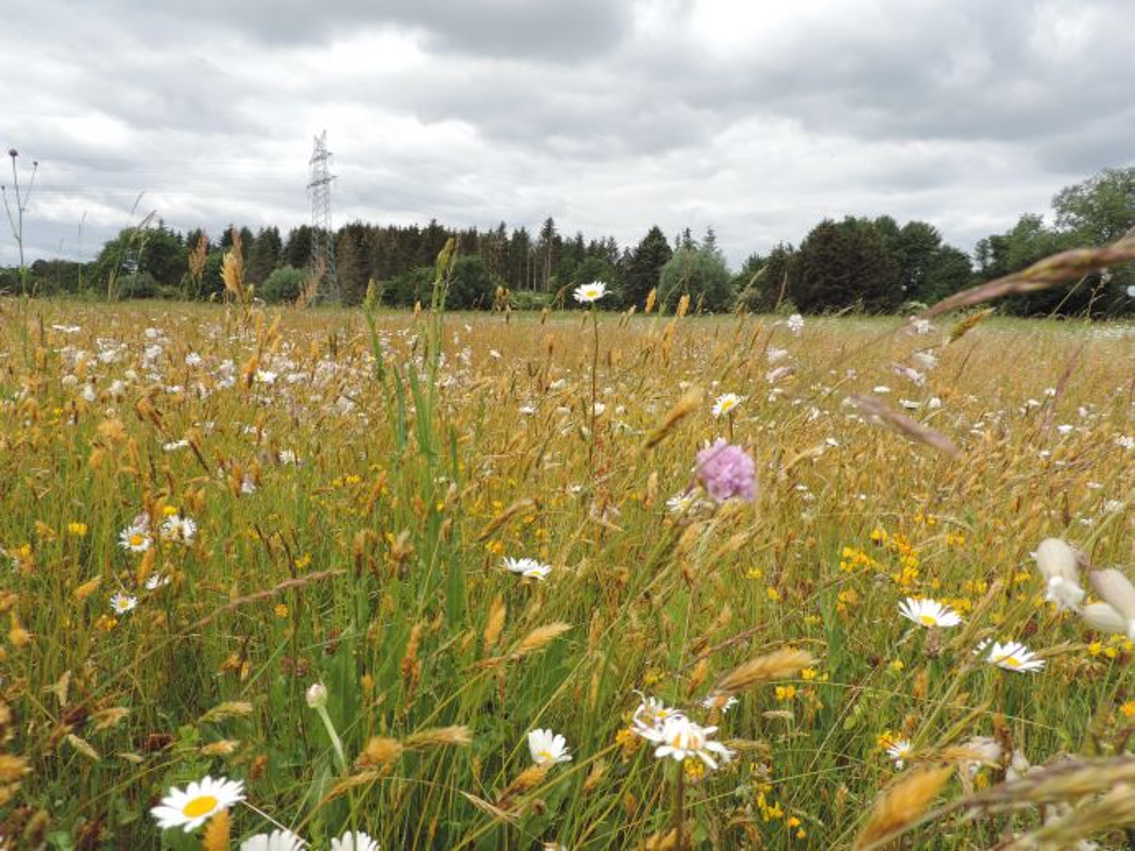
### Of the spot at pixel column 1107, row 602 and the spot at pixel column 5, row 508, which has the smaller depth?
the spot at pixel column 1107, row 602

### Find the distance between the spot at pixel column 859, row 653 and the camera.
43.9 cm

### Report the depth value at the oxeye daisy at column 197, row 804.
39.6 cm

